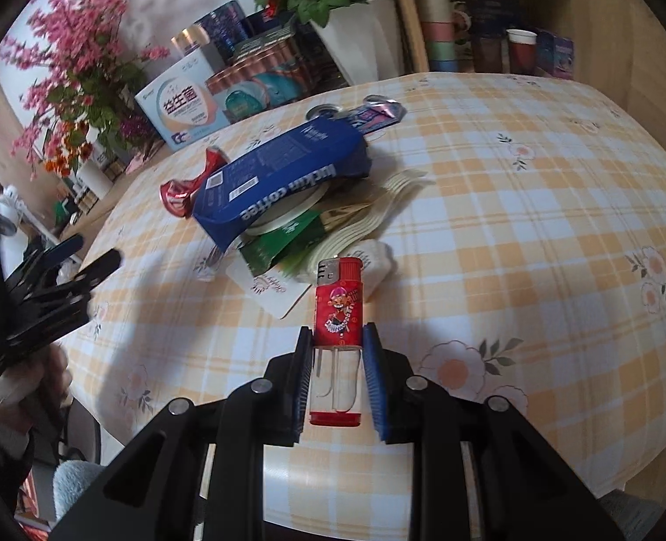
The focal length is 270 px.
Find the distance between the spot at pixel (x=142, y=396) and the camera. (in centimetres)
About 18.5 centimetres from the camera.
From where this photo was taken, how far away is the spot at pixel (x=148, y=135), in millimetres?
Roughly 775 millimetres.
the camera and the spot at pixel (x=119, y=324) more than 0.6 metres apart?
No.
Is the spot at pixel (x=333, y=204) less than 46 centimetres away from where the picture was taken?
Yes.
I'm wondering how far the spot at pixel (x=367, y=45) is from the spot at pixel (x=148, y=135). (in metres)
Looks like 0.890 metres.
